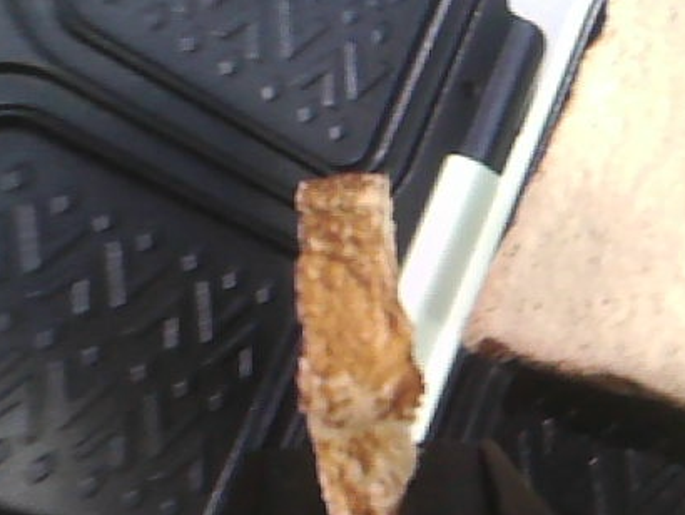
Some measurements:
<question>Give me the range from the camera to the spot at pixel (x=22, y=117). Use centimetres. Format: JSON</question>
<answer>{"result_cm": 20.4}</answer>
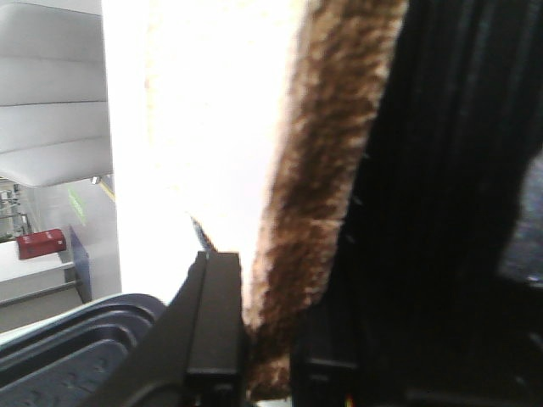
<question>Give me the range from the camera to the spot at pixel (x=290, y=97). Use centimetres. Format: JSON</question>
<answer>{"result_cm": 7.0}</answer>
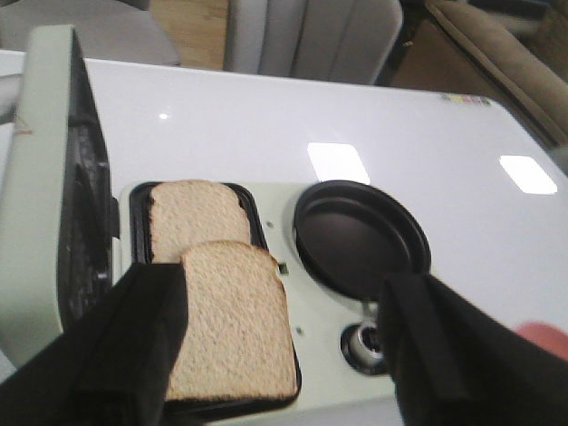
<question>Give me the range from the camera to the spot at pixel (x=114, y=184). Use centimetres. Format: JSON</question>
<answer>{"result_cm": 54.9}</answer>
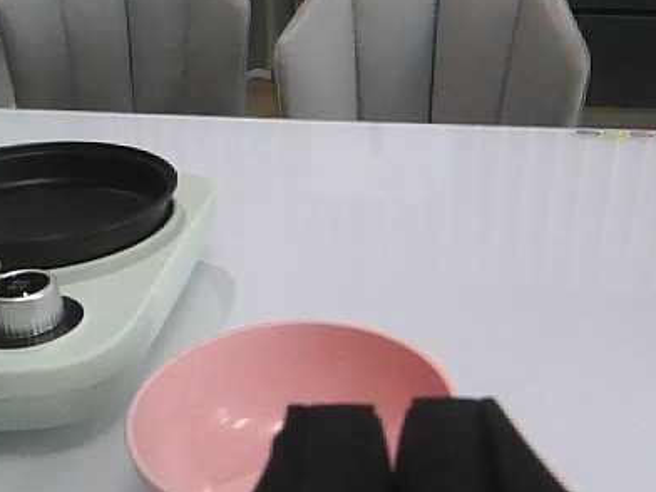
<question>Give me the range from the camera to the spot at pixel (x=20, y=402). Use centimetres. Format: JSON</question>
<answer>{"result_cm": 36.8}</answer>
